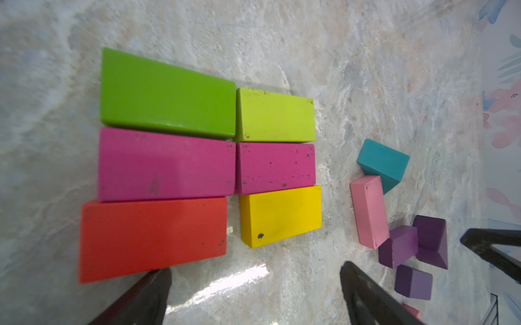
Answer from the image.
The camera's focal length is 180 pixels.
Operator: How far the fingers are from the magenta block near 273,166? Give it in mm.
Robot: 55
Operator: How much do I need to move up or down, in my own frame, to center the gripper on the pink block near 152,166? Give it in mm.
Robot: up: 50
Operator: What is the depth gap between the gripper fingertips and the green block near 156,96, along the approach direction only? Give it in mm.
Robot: 27
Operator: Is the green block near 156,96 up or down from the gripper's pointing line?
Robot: up
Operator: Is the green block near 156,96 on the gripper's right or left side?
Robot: left
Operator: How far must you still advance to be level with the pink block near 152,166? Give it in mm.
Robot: 12
